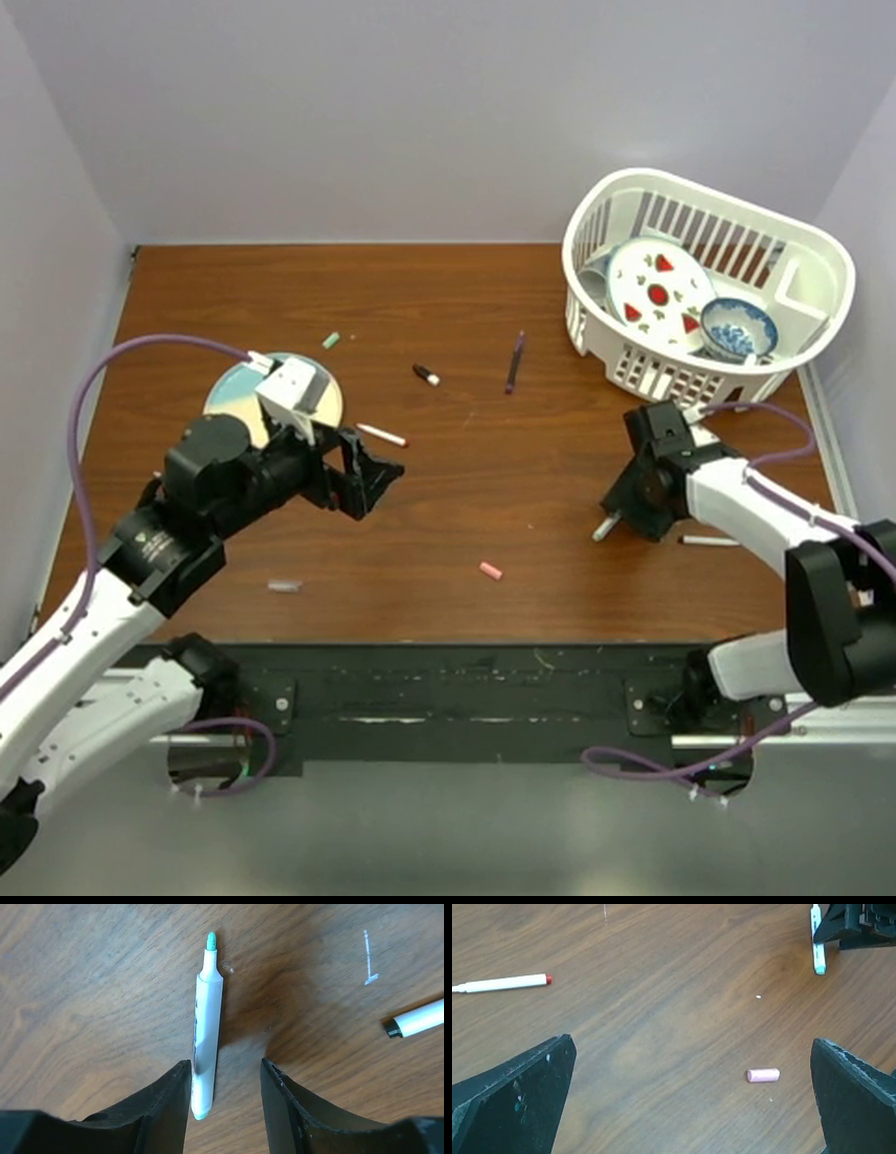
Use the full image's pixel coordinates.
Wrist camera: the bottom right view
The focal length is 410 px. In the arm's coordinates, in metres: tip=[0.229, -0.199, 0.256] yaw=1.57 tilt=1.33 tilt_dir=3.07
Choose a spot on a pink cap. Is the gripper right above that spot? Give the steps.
Pink cap: pixel (763, 1076)
Where the gripper would land: (621, 1129)
Error right in the picture ~ 0.134 m
Error up in the picture ~ 0.054 m
Picture right, in the arm's axes = (cos(yaw), sin(yaw)) = (cos(1.57), sin(1.57)) = (0.001, 1.000)
Picture up, in the arm's axes = (-sin(yaw), cos(yaw)) = (-1.000, 0.001)
Move = error right * picture right + error up * picture up = 0.134 * (0.001, 1.000) + 0.054 * (-1.000, 0.001) = (-0.054, 0.134) m
Goal = tip + move = (0.229, -0.199) + (-0.054, 0.134) = (0.175, -0.065) m
Length of the move = sqrt((-0.054)**2 + 0.134**2) = 0.144 m
Lined up (within 0.02 m)? 0.144 >= 0.02, so no
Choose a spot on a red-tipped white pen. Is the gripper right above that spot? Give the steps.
Red-tipped white pen: pixel (503, 983)
Where the gripper would land: (621, 1129)
Error right in the picture ~ -0.118 m
Error up in the picture ~ 0.118 m
Picture right, in the arm's axes = (cos(yaw), sin(yaw)) = (cos(1.57), sin(1.57)) = (0.001, 1.000)
Picture up, in the arm's axes = (-sin(yaw), cos(yaw)) = (-1.000, 0.001)
Move = error right * picture right + error up * picture up = -0.118 * (0.001, 1.000) + 0.118 * (-1.000, 0.001) = (-0.118, -0.118) m
Goal = tip + move = (0.229, -0.199) + (-0.118, -0.118) = (0.111, -0.317) m
Length of the move = sqrt((-0.118)**2 + (-0.118)**2) = 0.167 m
Lined up (within 0.02 m)? 0.167 >= 0.02, so no
